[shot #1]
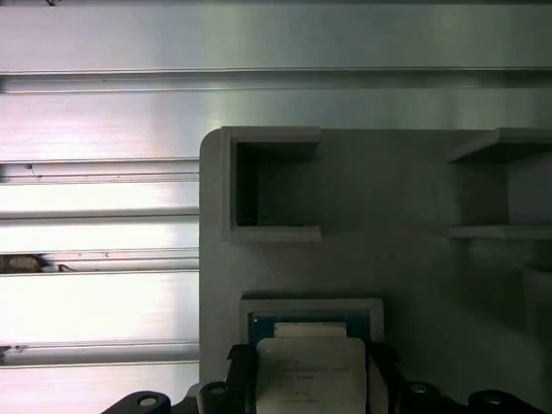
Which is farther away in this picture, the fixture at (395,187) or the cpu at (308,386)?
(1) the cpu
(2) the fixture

(2)

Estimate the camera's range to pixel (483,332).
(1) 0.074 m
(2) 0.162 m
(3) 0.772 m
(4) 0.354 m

(2)

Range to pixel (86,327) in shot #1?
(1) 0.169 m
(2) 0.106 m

(1)

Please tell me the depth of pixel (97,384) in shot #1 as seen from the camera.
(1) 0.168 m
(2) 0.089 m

(1)

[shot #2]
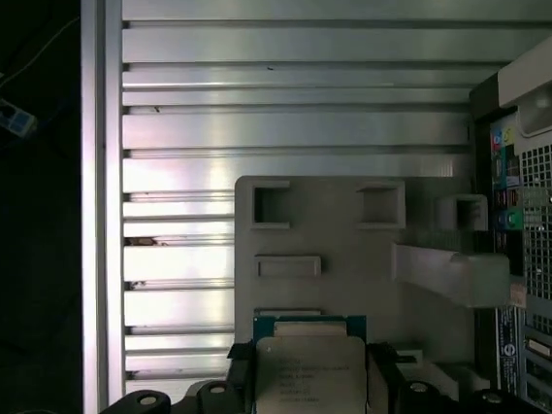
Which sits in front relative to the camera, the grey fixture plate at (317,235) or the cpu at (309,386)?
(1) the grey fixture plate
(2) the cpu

(2)

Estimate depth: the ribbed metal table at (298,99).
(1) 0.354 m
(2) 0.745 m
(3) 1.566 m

(1)

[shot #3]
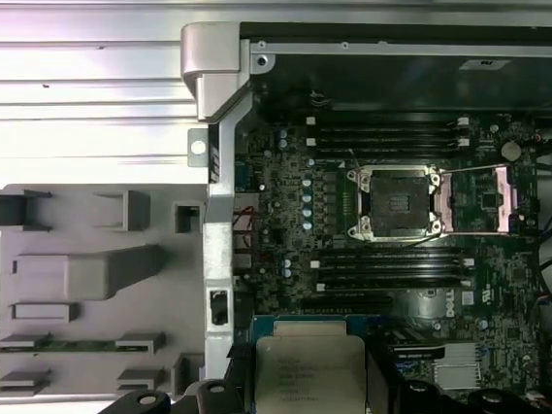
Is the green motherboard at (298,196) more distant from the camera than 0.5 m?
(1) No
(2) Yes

(1)

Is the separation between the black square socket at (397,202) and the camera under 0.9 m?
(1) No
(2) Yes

(2)

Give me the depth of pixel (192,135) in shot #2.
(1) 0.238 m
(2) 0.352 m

(2)

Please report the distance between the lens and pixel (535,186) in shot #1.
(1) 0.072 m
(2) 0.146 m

(2)

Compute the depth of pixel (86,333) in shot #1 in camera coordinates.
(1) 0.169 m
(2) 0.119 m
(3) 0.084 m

(1)

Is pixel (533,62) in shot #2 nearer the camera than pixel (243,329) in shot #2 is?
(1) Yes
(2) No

(1)

